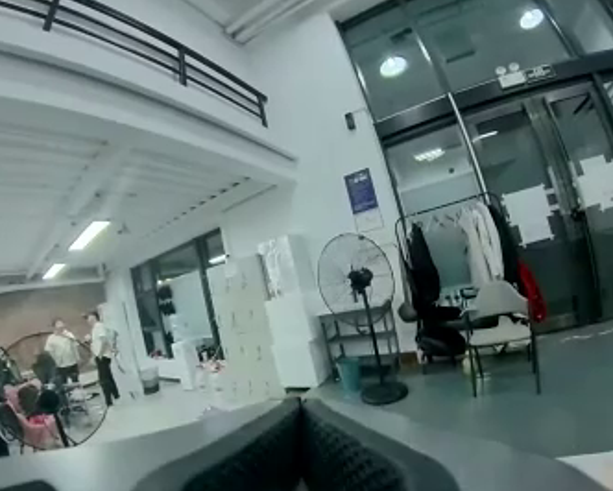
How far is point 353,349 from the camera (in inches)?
125.89

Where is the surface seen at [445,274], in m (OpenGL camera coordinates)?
(1.595, -0.319, -2.999)

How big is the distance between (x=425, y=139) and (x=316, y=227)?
5.719 feet

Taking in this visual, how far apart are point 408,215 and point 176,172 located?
2.713 meters

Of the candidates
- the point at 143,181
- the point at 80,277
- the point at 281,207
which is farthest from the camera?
the point at 80,277

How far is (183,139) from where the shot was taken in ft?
6.826

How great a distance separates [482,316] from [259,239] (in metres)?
2.883

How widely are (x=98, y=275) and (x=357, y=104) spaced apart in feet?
20.967

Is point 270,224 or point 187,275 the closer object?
point 270,224

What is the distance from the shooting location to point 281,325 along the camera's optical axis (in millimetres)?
3156

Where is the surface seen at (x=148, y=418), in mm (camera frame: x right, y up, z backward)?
(-2191, -2393, -3158)

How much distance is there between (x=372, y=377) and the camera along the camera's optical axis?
2796 millimetres

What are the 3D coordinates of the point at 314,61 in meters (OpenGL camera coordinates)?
(0.126, 2.549, -3.492)

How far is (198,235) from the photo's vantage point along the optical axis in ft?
15.252

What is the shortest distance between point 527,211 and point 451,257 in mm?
1028

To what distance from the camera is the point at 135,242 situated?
16.661ft

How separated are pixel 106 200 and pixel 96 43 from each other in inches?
77.84

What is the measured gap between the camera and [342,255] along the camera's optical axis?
2.709 m

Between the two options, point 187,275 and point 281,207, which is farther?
point 187,275

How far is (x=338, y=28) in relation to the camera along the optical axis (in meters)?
3.676

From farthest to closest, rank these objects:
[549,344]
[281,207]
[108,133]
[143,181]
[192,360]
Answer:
[192,360], [281,207], [143,181], [549,344], [108,133]

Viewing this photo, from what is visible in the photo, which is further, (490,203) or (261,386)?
(261,386)

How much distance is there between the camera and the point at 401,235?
9.812 feet
